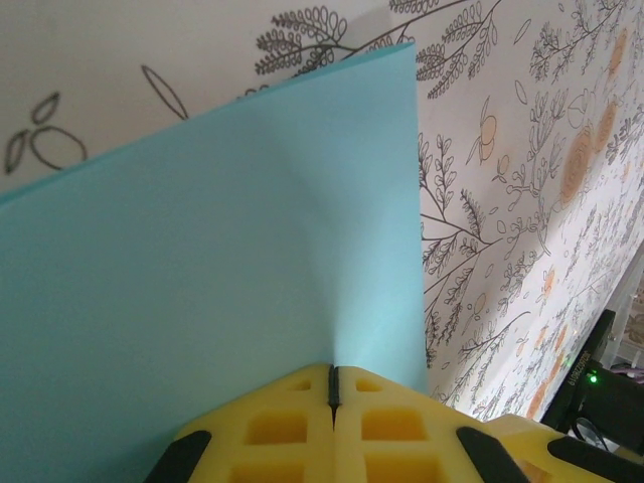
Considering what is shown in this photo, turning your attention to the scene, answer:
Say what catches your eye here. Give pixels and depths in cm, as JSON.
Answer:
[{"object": "paper", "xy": [201, 283], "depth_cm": 6.2}]

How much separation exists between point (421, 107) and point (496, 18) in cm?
3.8

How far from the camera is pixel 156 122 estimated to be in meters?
0.051

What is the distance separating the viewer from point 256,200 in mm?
64

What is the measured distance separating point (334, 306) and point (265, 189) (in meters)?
0.034

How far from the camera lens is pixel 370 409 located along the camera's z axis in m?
0.070

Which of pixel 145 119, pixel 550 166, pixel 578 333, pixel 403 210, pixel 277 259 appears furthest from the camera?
pixel 578 333

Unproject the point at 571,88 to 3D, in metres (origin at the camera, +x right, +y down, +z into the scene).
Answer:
(0.099, -0.062, 0.156)

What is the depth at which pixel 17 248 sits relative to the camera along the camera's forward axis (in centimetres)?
4.4

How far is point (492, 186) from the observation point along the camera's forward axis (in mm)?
130

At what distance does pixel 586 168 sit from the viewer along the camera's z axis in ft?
0.680

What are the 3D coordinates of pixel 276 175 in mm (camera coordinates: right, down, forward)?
(-8, -11, 66)

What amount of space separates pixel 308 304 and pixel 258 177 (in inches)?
1.17

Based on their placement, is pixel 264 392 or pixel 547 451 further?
pixel 547 451

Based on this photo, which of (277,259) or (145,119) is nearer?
(145,119)

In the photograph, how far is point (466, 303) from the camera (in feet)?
0.473

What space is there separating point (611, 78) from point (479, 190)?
5.19 inches

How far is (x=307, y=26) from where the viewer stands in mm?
63
